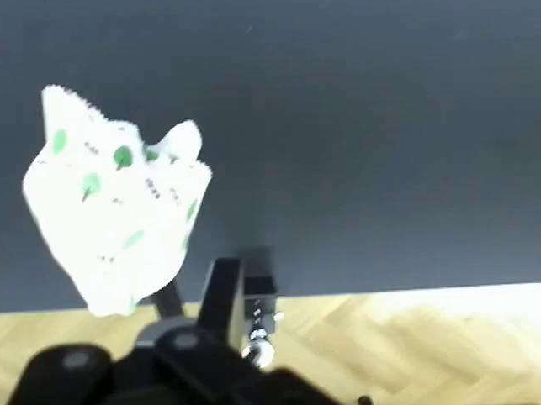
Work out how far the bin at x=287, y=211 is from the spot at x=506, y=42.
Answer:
No bin visible
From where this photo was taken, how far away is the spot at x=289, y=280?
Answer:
About 75.4 cm
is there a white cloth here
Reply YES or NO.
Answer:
YES
